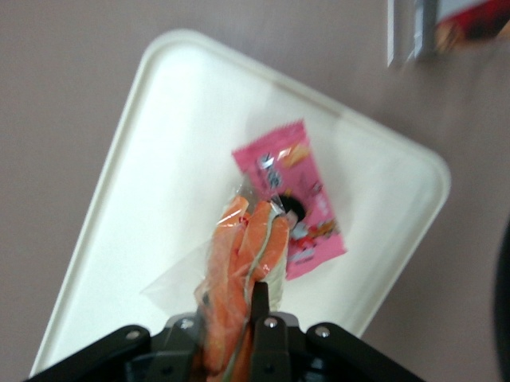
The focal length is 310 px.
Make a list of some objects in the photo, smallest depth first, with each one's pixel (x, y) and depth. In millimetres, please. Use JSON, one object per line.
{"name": "pink snack packet", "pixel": [281, 162], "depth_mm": 218}
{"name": "clear plastic container", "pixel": [418, 29], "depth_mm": 229}
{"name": "white rectangular tray", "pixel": [169, 173], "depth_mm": 251}

